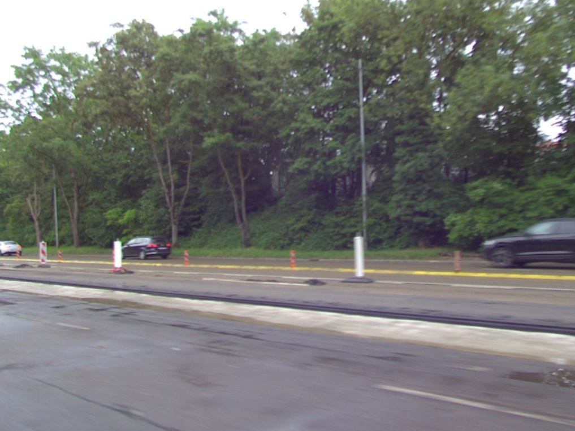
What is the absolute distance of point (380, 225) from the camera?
28707mm

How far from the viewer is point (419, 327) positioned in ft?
29.8

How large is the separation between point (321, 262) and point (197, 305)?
53.6 ft

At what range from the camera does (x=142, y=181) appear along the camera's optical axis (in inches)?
2104

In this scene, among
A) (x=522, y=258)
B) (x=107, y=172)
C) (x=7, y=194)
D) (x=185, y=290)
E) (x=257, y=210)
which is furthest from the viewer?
(x=7, y=194)

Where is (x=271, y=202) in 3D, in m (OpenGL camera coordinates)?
(-1.14, 0.87, -39.71)

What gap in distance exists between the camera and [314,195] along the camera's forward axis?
38.0m

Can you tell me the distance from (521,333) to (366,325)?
250 centimetres

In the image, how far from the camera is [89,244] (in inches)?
2135

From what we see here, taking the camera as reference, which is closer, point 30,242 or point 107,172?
point 107,172

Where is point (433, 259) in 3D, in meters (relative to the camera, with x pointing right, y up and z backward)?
(6.59, -1.93, -25.14)

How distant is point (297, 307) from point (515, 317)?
4.29 metres

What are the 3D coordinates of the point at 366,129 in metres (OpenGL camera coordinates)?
(4.20, 4.41, -29.91)

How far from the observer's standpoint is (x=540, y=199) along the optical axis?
22491mm

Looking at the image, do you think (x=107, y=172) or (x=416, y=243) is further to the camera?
(x=107, y=172)

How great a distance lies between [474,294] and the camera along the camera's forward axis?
12.5 metres

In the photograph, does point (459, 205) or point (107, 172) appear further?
point (107, 172)

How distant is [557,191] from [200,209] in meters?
28.0

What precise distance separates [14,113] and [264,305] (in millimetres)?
41664

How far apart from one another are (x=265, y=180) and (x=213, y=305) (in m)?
32.0

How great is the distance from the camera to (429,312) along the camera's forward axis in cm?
992

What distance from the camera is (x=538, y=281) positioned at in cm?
1526

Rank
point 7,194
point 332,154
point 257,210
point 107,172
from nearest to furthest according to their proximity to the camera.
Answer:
point 332,154, point 257,210, point 107,172, point 7,194
